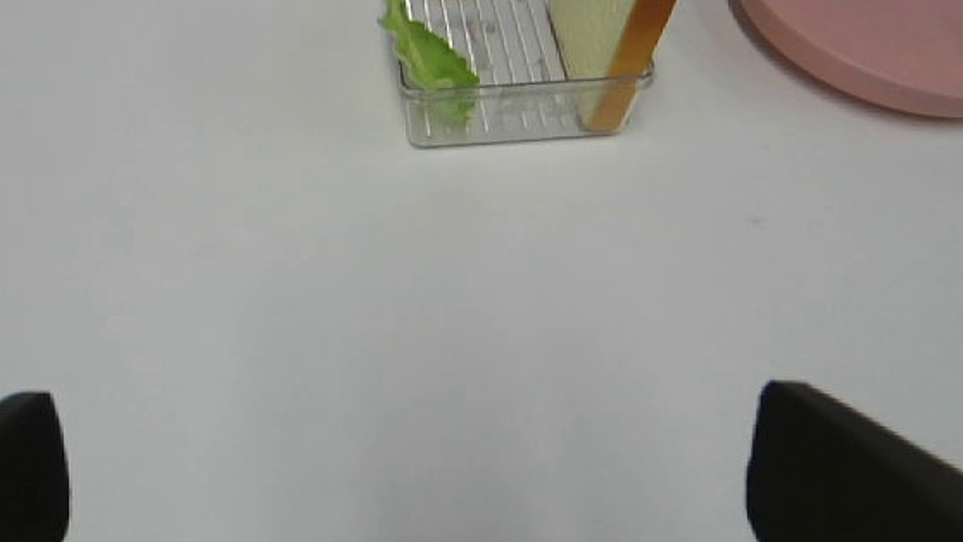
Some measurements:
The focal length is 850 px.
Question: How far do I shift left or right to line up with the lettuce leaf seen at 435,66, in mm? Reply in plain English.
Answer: Seen from the wrist camera, the lettuce leaf seen at 435,66 is offset from the fingertips by 20 mm right.

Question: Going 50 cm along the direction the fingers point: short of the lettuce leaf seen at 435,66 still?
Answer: No

